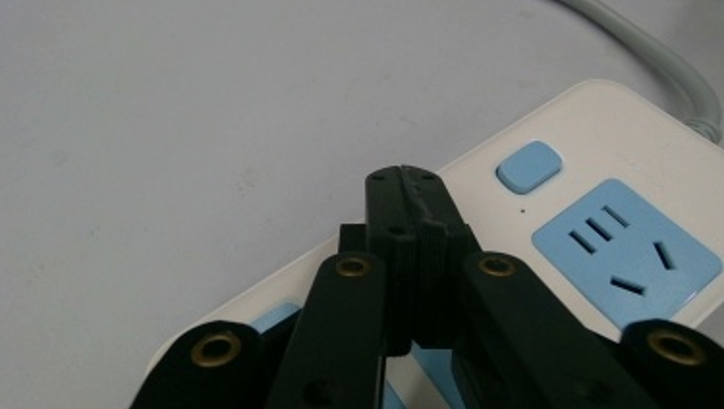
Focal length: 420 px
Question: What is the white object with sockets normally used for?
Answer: It is used to supply electricity to several plugged-in devices.

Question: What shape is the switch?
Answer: A rounded rectangle.

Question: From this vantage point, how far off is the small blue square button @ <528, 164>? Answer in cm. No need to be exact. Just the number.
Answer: 11

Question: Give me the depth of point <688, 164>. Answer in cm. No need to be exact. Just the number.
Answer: 11

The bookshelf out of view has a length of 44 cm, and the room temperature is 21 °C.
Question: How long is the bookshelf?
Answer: 44 cm.

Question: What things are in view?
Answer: A black gripper, a white and blue power strip and a grey cable on a plain grey surface.

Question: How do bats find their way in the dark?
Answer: Most bats use echolocation, making calls and listening for the echoes.

